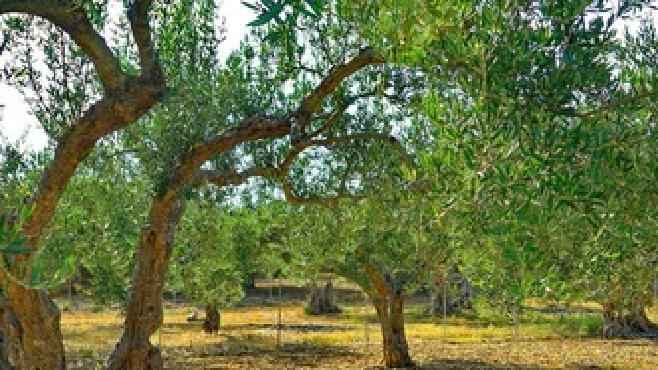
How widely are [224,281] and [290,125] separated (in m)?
18.5

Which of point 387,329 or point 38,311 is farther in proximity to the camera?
point 387,329

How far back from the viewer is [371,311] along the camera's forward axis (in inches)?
1584

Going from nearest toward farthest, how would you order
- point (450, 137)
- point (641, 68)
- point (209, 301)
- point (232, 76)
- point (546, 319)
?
point (450, 137)
point (641, 68)
point (232, 76)
point (209, 301)
point (546, 319)

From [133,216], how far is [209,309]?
18644 mm

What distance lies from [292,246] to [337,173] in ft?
30.3

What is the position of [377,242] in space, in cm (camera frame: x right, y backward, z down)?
(93, -1634, 111)

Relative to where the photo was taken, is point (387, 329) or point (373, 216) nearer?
point (373, 216)

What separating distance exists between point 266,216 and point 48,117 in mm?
10375

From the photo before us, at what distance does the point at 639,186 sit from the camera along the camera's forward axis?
5.02 meters

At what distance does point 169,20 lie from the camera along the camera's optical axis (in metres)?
8.07

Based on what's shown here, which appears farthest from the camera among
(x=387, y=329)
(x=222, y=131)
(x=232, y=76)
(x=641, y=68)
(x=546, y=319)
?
(x=546, y=319)

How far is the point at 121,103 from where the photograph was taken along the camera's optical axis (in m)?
5.45

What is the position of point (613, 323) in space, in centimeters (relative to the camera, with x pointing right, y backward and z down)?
(863, -2584, 423)

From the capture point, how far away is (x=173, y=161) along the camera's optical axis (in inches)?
278

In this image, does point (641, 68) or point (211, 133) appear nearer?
point (641, 68)

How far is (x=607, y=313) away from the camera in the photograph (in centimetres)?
2528

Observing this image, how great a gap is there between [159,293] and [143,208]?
236cm

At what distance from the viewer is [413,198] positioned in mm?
6060

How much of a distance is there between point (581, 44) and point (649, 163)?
3.01 ft

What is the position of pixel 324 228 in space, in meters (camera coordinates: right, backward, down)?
(-0.10, -16.07, 0.83)

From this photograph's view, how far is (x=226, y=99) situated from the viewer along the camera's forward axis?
804cm

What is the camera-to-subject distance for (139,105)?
5474mm
